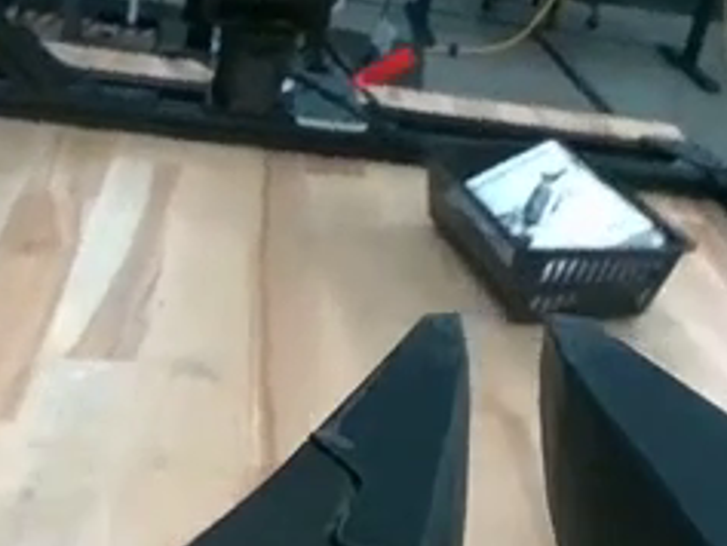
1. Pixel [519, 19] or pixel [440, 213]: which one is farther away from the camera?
My answer is pixel [519, 19].
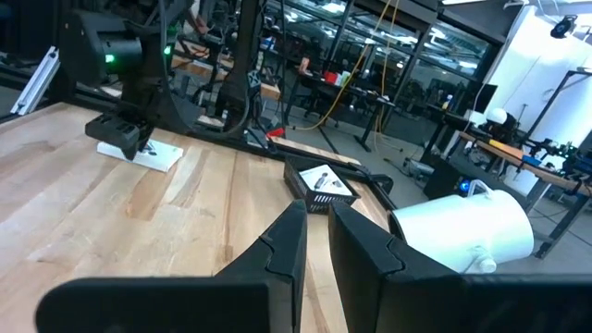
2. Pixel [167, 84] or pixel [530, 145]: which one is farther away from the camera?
My answer is pixel [530, 145].
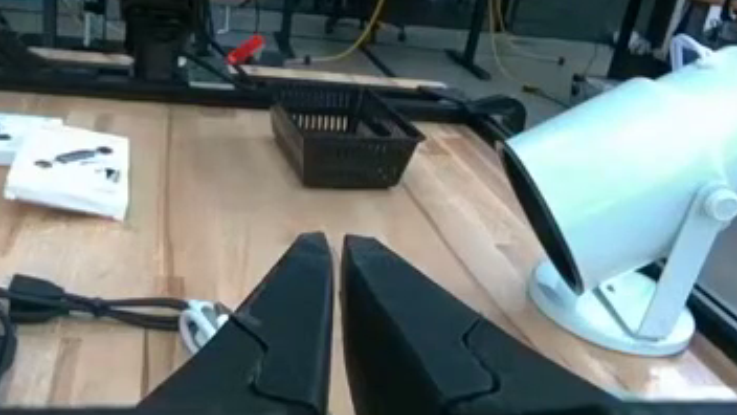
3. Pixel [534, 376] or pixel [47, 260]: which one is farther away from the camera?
My answer is pixel [47, 260].
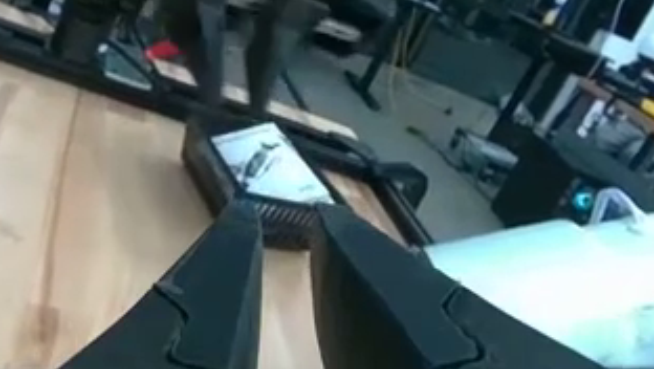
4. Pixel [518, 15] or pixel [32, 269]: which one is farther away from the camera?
My answer is pixel [518, 15].
